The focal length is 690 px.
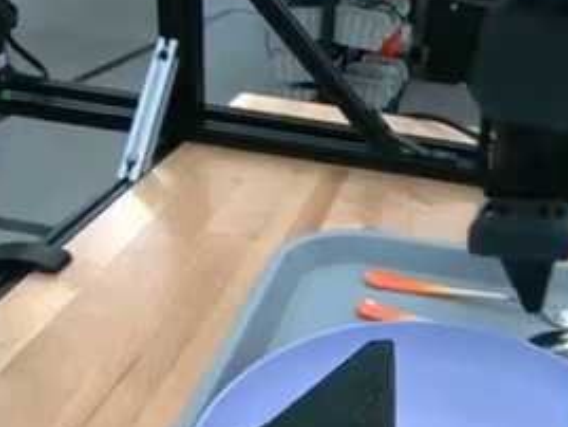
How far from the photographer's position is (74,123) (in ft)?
2.634

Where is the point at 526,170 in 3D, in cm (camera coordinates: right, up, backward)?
(13.7, 2.5, -37.4)

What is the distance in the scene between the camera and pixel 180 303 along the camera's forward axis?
1.627 ft

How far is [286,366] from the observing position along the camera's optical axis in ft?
1.279

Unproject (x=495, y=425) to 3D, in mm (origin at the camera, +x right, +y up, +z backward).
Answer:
(122, -124, -379)

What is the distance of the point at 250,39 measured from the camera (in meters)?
4.003

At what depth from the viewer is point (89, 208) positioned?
2.029 ft

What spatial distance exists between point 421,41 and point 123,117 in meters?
3.082

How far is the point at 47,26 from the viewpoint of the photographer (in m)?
3.952

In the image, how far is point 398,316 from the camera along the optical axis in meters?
0.483

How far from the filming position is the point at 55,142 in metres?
2.983

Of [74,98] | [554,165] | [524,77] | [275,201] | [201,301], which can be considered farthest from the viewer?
[74,98]

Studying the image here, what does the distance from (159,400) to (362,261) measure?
0.204m

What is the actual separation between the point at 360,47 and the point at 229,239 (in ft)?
8.173

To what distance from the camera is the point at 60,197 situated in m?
2.540

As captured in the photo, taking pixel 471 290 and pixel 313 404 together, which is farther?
pixel 471 290

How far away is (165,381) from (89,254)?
0.163 m

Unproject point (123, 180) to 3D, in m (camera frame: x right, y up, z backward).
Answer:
(-0.141, 0.029, -0.669)

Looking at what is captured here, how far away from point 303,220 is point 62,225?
0.192m

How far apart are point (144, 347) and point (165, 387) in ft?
0.141

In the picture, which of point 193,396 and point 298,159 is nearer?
point 193,396

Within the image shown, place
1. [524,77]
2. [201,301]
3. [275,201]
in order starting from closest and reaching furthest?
[524,77], [201,301], [275,201]

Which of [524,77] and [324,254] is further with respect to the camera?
[324,254]
